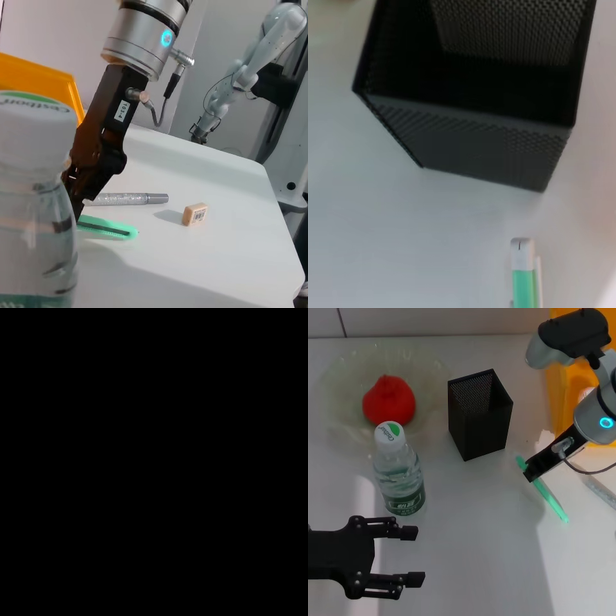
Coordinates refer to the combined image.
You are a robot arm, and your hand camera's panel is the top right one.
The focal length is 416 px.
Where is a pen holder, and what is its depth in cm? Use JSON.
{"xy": [484, 80], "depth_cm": 24.7}
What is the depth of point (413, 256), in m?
0.23
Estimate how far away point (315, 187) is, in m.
0.25
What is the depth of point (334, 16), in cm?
28.1
